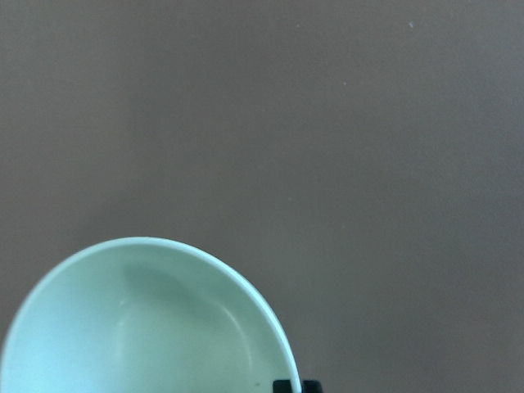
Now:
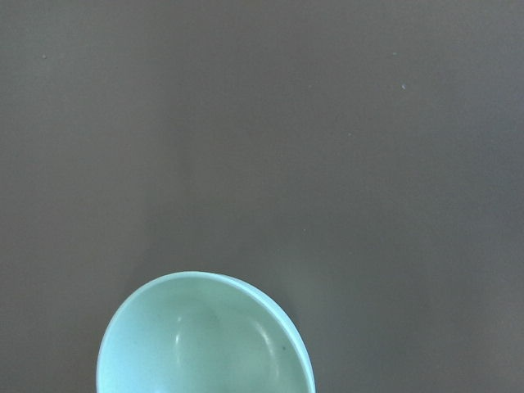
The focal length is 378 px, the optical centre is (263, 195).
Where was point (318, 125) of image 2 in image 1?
[306, 72]
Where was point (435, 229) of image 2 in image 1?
[445, 198]
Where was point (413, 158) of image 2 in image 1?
[421, 111]
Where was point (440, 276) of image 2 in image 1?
[448, 254]
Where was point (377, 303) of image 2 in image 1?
[371, 286]
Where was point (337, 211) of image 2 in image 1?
[327, 176]
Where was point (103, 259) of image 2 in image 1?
[47, 232]
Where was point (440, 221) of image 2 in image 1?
[450, 188]
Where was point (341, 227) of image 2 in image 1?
[331, 195]
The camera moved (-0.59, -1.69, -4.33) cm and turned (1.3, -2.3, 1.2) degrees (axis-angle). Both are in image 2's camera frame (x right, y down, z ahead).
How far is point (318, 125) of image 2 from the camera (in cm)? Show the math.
Same point in image 1: (306, 72)
Lens distortion: small
Corrected for the turn = (306, 72) rotated by (-1.3, 2.3, -1.2) degrees = (319, 80)
Shift in y = 80 - 125 = -45 px
Pixels from centre = 80 - 195 = -115 px
Depth = (focal length · move down - pixels from centre · move ahead) / shift = (378 · (-1.69) - (-115) · (-4.33)) / (-45) = (-638.82 - 497.95) / (-45) = -1136.77 / (-45) = 25.3 cm
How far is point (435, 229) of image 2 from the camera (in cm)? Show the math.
Same point in image 1: (445, 198)
Lens distortion: small
Corrected for the turn = (445, 198) rotated by (-1.3, 2.3, -1.2) degrees = (464, 203)
Shift in x = 464 - 435 = 29 px
Pixels from centre = 464 - 263 = 201 px
Depth = (focal length · move right - pixels from centre · move ahead) / shift = (378 · (-0.59) - 201 · (-4.33)) / 29 = (-223.02 - (-870.33)) / 29 = 647.31 / 29 = 22.3 cm
